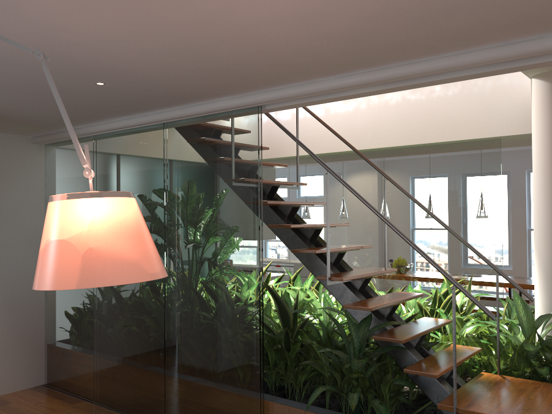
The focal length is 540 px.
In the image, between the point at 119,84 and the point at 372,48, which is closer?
the point at 372,48

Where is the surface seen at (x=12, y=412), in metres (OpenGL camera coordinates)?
(-2.14, -1.67, -4.38)

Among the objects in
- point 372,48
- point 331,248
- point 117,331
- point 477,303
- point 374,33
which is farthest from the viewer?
point 117,331

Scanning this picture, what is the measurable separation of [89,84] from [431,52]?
190cm

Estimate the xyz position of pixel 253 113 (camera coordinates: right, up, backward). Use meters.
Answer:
(-0.14, 0.61, -3.51)

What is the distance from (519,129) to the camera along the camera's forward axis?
470cm

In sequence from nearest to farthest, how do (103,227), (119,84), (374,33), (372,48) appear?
(103,227) → (374,33) → (372,48) → (119,84)

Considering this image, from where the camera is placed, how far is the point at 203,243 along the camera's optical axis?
12.4 ft

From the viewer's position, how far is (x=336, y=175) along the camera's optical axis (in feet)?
11.1

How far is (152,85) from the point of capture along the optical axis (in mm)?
3195

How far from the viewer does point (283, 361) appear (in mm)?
3836

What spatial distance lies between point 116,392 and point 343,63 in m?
3.21

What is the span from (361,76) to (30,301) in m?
3.82

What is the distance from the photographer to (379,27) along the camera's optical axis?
7.39 ft

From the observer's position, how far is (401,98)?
5388 millimetres

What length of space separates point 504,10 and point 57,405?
4.39 m

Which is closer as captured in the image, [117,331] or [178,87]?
[178,87]

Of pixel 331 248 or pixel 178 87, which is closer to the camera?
pixel 178 87

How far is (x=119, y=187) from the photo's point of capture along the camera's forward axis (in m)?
4.39

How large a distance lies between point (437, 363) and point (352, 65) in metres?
1.80

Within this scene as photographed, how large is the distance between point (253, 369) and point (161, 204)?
4.60 feet

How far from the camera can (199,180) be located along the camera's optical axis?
3.81 m

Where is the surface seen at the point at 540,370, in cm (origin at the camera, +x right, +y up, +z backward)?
(166, -103, -342)
